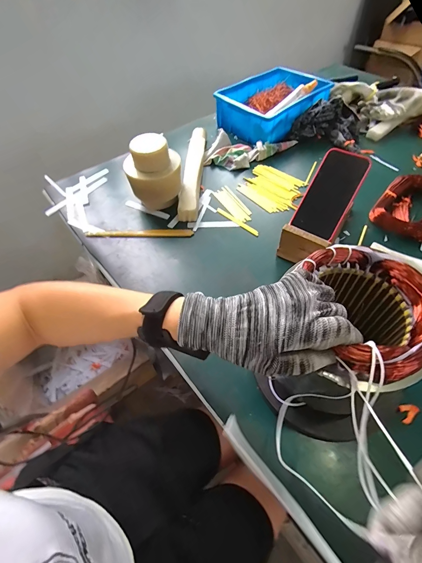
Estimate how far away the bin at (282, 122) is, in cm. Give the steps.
Opposite edges: (217, 127), (333, 83)
Actual size ≈ 35.3 cm
Size in the image = √((333 − 217)² + (127 − 83)²) = 124 px
Focal length ≈ 280 px
Depth = focal length × actual size / size in the image = 280 × 35.3 / 124 = 79.7 cm
